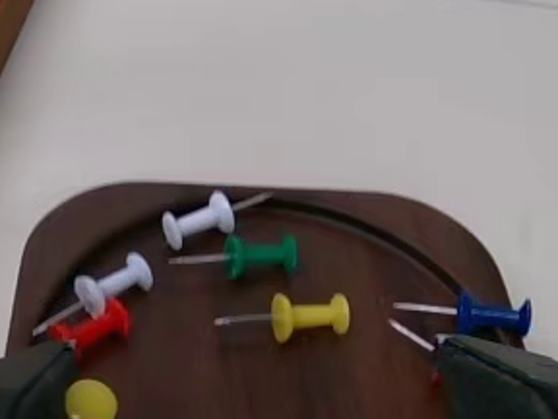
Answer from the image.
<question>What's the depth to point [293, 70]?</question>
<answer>20.1 centimetres</answer>
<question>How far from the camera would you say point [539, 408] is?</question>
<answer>7.8 centimetres</answer>
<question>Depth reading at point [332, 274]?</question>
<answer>14.7 centimetres</answer>
